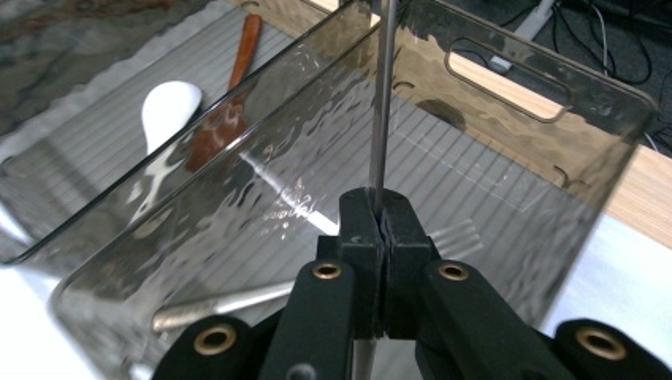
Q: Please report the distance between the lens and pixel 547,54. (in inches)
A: 7.6 in.
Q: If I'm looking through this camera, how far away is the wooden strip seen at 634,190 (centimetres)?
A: 24.1 cm.
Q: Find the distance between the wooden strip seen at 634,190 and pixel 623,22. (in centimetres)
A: 154.6 cm.
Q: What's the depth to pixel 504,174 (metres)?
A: 0.245 m.
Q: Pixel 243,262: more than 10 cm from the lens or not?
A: Yes.
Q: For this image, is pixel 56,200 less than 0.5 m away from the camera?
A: Yes.
